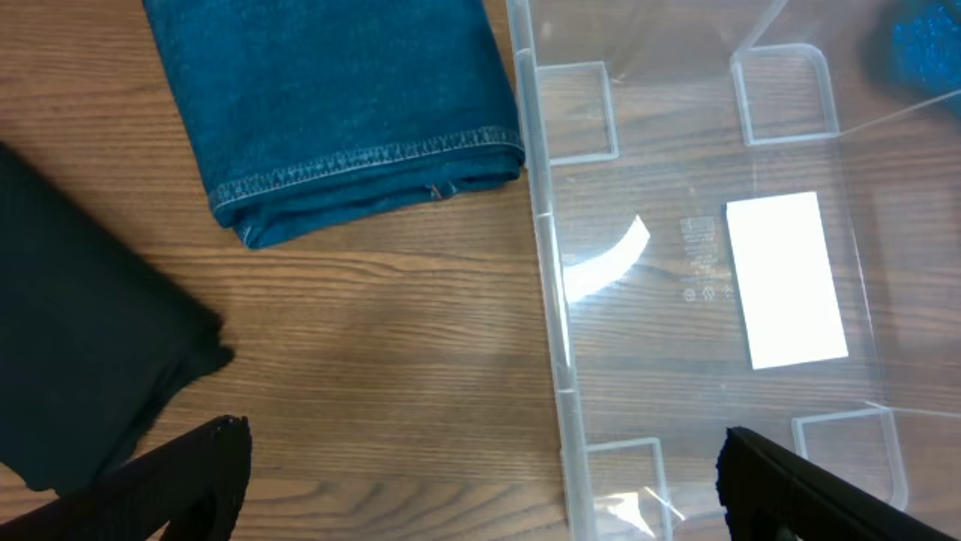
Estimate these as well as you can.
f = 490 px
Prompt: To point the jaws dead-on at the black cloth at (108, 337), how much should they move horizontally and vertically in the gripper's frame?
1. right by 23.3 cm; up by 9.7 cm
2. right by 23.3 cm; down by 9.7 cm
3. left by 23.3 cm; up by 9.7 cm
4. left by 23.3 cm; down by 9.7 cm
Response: 4. left by 23.3 cm; down by 9.7 cm

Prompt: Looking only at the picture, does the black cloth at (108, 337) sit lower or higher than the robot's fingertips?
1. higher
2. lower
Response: 1. higher

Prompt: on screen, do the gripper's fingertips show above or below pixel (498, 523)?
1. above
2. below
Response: 1. above

